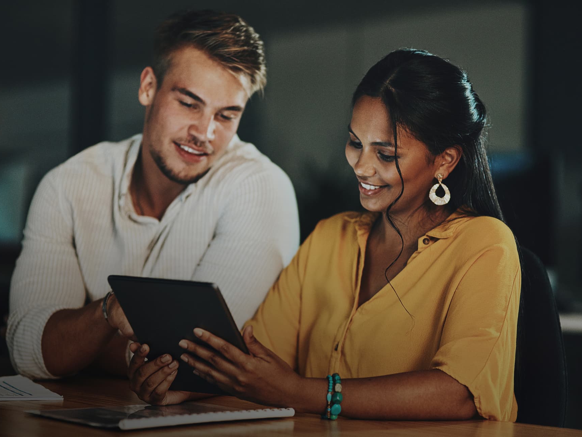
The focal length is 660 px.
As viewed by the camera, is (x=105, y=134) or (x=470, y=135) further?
(x=105, y=134)

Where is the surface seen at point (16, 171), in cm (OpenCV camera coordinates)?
(-95, -16, 227)

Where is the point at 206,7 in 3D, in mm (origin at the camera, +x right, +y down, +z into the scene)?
(-267, -668, 2093)

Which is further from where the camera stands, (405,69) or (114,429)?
(405,69)

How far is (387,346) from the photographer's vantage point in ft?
5.38

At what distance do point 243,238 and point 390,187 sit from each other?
18.5 inches

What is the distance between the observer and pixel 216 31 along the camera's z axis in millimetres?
2023

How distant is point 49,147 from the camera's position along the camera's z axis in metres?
2.26

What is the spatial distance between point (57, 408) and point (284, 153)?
1063mm

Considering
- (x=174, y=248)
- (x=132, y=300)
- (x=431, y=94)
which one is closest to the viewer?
(x=132, y=300)

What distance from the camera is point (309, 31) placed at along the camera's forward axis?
7.03 ft

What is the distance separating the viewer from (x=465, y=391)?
4.47 feet

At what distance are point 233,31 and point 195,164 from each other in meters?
0.43

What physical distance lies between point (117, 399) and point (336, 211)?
0.83 metres

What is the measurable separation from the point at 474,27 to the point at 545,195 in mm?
1107

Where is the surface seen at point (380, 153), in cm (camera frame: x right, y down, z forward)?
(23, -17, 173)

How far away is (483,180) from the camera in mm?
1667

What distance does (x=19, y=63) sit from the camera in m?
2.36

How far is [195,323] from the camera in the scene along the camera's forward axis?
4.26 feet

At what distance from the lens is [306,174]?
208 cm

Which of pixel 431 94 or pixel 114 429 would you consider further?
pixel 431 94

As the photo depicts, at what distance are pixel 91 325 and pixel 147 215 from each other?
44 centimetres

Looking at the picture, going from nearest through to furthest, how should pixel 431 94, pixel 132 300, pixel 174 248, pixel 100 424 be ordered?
1. pixel 100 424
2. pixel 132 300
3. pixel 431 94
4. pixel 174 248
